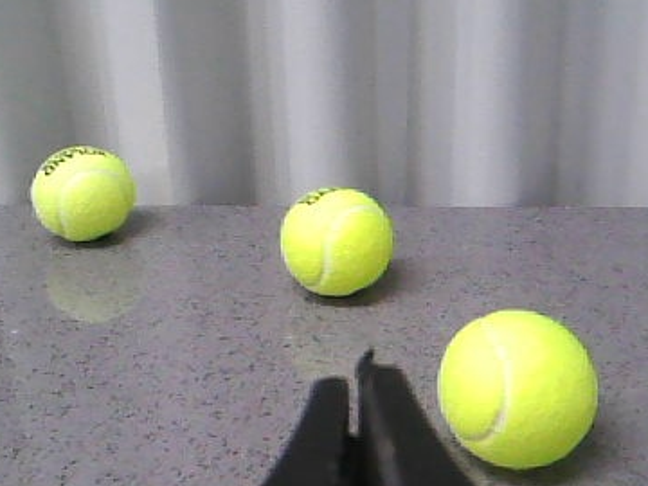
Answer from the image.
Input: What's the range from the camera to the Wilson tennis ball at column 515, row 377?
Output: 14.1 inches
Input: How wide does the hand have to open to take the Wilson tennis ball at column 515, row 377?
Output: 2.6 inches
